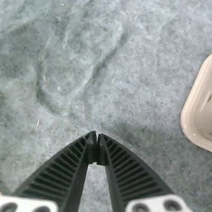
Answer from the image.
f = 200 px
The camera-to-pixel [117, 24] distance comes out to 6.0 inches.
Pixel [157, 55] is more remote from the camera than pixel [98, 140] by 0.9 inches.
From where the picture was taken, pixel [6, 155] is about 5.8 inches away.
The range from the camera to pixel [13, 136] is 5.9 inches.
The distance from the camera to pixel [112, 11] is 6.1 inches.
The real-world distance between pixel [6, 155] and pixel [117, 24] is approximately 5.0 inches.
